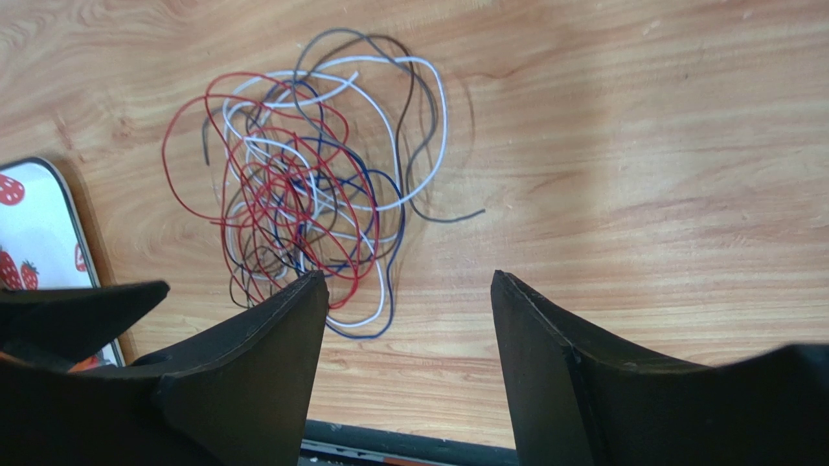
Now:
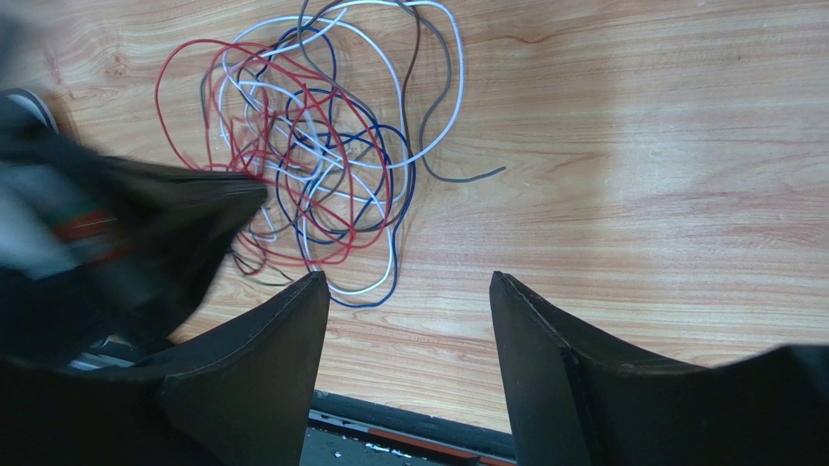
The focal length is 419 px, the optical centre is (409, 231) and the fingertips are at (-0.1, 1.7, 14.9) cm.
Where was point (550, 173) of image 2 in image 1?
[530, 194]
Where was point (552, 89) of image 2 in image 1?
[523, 117]
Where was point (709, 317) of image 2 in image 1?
[695, 317]
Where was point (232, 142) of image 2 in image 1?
[233, 189]
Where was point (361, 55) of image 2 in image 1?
[345, 101]
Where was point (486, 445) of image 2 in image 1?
[499, 464]
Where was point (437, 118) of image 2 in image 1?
[424, 152]
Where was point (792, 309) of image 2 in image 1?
[770, 302]
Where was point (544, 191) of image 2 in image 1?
[526, 212]
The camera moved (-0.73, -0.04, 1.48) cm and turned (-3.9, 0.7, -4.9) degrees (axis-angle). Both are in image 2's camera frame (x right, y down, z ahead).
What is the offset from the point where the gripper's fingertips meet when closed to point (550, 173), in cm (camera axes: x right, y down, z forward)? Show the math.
Same point in image 1: (530, 194)
Lens distortion: small
With the camera's turn undone = (530, 194) rotated by (3.9, -0.7, 4.9) degrees = (529, 176)
Disparity in x = 529 - 550 = -21 px
Pixels from centre = 529 - 409 = 120 px
Depth = (focal length × move right - pixels from centre × move ahead) / disparity = (419 × (-0.73) - 120 × 1.48) / (-21) = (-305.87 - 177.6) / (-21) = -483.47 / (-21) = 23.0 cm
Right of the camera = (x - centre x) × depth / focal length = (550 - 409) × 23.0 / 419 = 7.7 cm
Down from the camera = (y - centre y) × depth / focal length = (173 - 231) × 23.0 / 419 = -3.2 cm
From the fingertips = (right, down, depth) - fingertips = (7.7, -3.2, 23.0) - (-0.1, 1.7, 14.9) = (7.8, -4.9, 8.1) cm
Between the fingers? no
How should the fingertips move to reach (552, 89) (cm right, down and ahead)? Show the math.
Same point in image 1: (523, 117)
Lens distortion: small
With the camera's turn undone = (523, 117) rotated by (3.9, -0.7, 4.9) degrees = (530, 96)
Disparity in x = 530 - 552 = -22 px
Pixels from centre = 530 - 409 = 121 px
Depth = (focal length × move right - pixels from centre × move ahead) / disparity = (419 × (-0.73) - 121 × 1.48) / (-22) = (-305.87 - 179.08) / (-22) = -484.95 / (-22) = 22.0 cm
Right of the camera = (x - centre x) × depth / focal length = (552 - 409) × 22.0 / 419 = 7.5 cm
Down from the camera = (y - centre y) × depth / focal length = (89 - 231) × 22.0 / 419 = -7.5 cm
From the fingertips = (right, down, depth) - fingertips = (7.5, -7.5, 22.0) - (-0.1, 1.7, 14.9) = (7.6, -9.2, 7.1) cm
Between the fingers? no
